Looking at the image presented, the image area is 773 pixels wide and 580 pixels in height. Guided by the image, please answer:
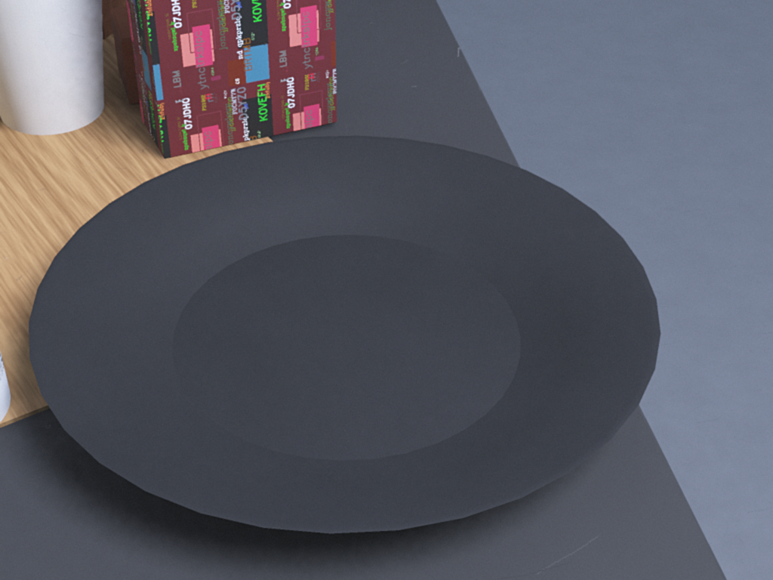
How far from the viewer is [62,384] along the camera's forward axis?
428 millimetres

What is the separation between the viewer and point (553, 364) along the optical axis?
46.0 centimetres

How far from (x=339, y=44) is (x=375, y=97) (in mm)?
67

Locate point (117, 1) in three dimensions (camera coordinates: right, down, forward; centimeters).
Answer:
(-15.8, -16.9, 69.8)

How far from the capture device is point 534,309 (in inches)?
19.29

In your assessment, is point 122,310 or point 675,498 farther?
point 122,310

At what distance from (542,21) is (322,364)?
2.465 metres

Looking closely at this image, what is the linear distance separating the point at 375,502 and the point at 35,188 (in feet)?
0.884

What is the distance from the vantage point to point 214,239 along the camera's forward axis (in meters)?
0.523

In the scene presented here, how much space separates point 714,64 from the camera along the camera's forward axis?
8.673 ft

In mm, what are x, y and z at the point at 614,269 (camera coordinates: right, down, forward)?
(93, -8, 487)

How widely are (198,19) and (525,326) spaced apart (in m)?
0.214

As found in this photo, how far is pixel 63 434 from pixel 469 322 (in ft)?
0.542

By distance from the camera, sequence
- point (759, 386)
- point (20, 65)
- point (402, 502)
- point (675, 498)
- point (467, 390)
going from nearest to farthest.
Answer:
point (402, 502), point (675, 498), point (467, 390), point (20, 65), point (759, 386)

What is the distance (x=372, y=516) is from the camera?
1.247 ft

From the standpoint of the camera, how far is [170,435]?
1.394ft

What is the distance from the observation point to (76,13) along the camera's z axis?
0.574 meters

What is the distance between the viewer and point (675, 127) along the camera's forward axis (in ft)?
7.951

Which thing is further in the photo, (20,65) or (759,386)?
(759,386)

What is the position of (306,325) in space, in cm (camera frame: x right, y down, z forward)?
(-3.2, 1.4, 48.4)

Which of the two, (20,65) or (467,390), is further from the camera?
(20,65)

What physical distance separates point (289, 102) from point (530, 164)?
1740 mm

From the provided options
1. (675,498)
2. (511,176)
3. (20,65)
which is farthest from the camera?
(20,65)
